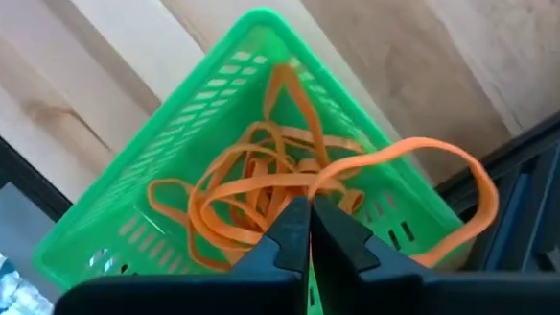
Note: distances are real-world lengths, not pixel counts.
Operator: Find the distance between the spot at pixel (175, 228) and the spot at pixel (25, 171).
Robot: approx. 10.1 centimeters
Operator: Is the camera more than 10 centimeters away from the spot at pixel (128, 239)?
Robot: yes
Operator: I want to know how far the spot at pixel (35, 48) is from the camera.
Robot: approx. 16.5 centimeters
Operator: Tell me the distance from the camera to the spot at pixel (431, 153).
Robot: approx. 16.0 centimeters
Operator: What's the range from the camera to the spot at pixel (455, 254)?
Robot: approx. 12.5 centimeters
